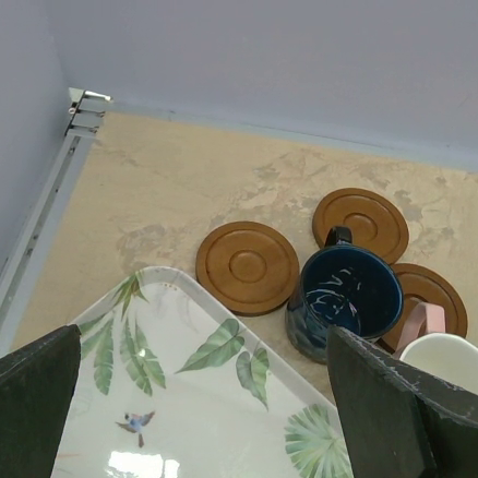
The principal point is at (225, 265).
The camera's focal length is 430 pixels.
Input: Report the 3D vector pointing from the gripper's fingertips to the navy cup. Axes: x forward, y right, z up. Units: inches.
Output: (10.2, 4.9, 0.1)
